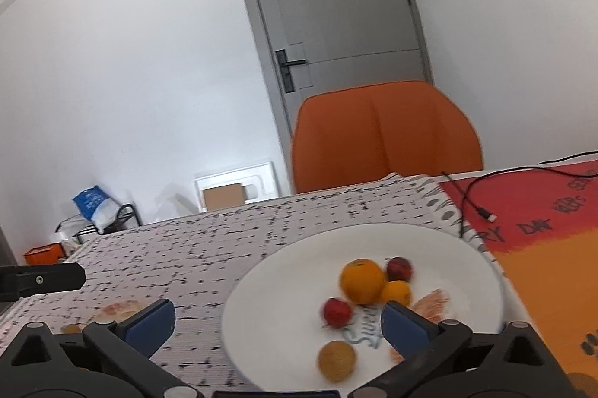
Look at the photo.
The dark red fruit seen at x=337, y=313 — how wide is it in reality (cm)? Approximately 2.3 centimetres.
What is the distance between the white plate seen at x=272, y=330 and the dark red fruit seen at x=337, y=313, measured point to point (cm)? Approximately 5.3 centimetres.
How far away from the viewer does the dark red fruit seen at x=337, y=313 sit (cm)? Approximately 23.2 centimetres.
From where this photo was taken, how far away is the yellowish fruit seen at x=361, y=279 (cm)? Approximately 24.3 centimetres.
